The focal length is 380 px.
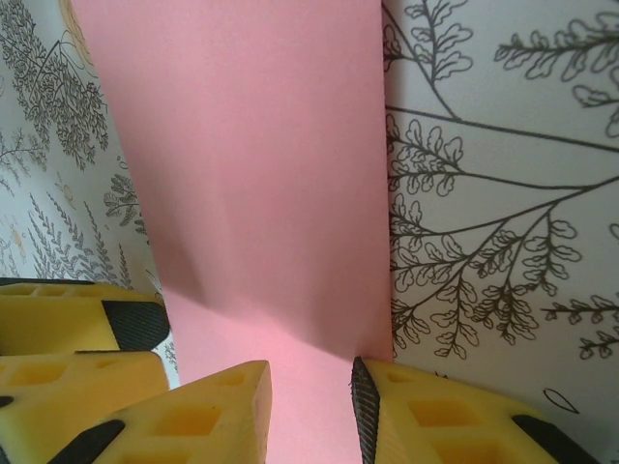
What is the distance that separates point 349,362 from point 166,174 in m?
0.077

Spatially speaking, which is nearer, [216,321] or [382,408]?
[382,408]

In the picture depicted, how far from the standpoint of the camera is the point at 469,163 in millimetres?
62

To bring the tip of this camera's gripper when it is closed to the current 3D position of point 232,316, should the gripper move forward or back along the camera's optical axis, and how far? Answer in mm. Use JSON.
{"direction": "forward", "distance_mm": 26}

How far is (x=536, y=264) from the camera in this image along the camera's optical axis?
0.198 ft

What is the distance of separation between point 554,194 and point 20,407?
0.107m

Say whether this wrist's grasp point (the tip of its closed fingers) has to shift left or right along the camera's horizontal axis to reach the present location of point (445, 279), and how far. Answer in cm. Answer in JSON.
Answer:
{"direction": "right", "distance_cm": 2.4}

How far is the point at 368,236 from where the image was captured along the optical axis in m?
0.078

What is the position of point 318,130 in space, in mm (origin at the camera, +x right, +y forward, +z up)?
(1, 76, 20)

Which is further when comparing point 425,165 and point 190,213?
point 190,213

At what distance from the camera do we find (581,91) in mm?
50

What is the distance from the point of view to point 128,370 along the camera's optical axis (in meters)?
0.098

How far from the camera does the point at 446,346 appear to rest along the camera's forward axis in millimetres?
76

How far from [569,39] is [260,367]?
0.259 feet

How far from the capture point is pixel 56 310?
13.5cm

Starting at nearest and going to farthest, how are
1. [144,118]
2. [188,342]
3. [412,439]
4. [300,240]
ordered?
[412,439] < [300,240] < [144,118] < [188,342]

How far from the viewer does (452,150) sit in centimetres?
6.2

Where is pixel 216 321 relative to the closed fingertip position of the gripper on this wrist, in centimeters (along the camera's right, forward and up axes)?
(-3.4, 3.4, 0.5)

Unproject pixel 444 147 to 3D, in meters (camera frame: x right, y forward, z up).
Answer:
(0.022, 0.063, 0.014)

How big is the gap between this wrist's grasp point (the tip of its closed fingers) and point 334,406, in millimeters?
16

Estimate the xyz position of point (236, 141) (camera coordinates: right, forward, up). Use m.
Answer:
(-0.018, 0.092, 0.022)

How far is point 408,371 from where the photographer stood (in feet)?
0.264

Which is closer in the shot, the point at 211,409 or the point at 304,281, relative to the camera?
the point at 211,409

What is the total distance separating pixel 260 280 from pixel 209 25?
0.064m

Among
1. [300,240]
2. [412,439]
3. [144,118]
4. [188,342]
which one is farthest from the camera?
[188,342]

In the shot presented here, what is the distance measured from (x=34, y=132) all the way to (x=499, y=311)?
0.672 ft

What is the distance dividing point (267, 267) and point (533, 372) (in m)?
0.063
